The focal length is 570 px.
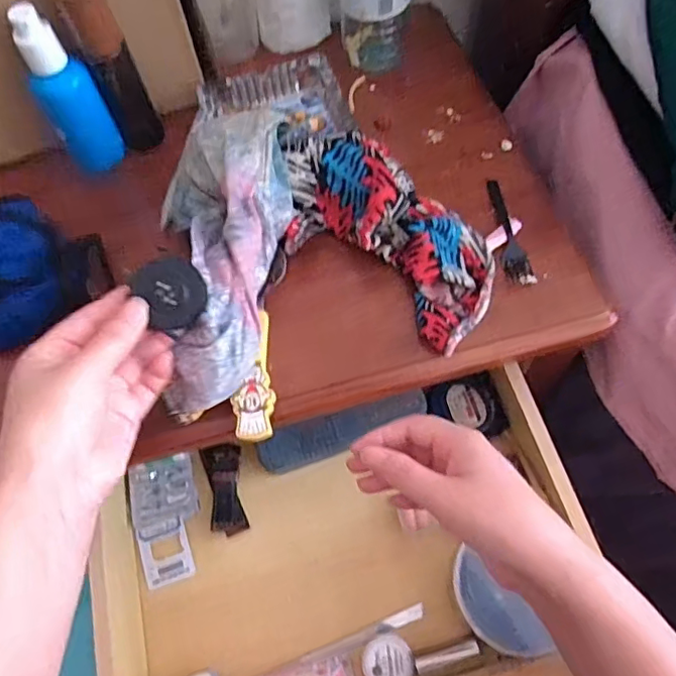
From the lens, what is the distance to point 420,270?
1.368ft

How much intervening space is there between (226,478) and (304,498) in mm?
73

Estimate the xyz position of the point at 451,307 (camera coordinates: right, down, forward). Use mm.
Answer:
(83, -22, 414)

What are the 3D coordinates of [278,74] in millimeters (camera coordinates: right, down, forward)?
(-53, -238, 510)

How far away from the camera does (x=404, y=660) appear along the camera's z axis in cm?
44.7

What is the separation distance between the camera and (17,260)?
1.321ft

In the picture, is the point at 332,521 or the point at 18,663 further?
the point at 332,521

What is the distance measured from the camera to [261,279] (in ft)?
1.379

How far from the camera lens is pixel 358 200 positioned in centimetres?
42.3

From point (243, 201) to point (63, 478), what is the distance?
0.691ft

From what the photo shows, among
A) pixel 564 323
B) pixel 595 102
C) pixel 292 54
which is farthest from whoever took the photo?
pixel 292 54

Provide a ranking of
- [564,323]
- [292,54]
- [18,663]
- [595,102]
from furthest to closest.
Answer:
1. [292,54]
2. [595,102]
3. [564,323]
4. [18,663]

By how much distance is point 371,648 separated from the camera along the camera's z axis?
459 mm

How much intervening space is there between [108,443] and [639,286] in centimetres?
41.8

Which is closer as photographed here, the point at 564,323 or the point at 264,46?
the point at 564,323

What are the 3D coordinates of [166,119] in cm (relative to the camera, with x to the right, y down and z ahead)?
(-15.7, -20.1, 52.1)

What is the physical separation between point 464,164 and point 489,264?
0.114m

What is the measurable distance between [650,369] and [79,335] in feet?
1.443

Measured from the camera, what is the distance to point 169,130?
1.722ft

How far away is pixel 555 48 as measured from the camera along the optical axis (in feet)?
1.744

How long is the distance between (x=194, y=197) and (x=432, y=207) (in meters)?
0.184

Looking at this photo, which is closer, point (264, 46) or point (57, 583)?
point (57, 583)

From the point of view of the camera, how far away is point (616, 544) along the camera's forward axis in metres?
0.593
